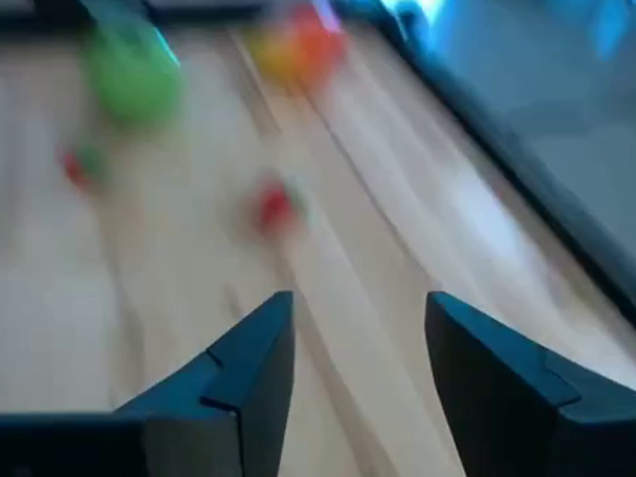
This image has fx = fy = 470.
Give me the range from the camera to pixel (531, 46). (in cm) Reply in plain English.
In this image, the depth of pixel (531, 46) is roughly 255.5cm.
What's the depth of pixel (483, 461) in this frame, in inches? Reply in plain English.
The depth of pixel (483, 461) is 3.1in.
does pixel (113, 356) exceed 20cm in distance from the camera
Yes
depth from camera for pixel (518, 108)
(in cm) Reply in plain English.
In camera coordinates, pixel (518, 108) has a depth of 213.1cm.
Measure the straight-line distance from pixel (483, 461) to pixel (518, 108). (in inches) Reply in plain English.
In the real scene, pixel (483, 461) and pixel (518, 108) are separated by 91.5in, point to point.
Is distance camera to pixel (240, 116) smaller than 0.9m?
Yes
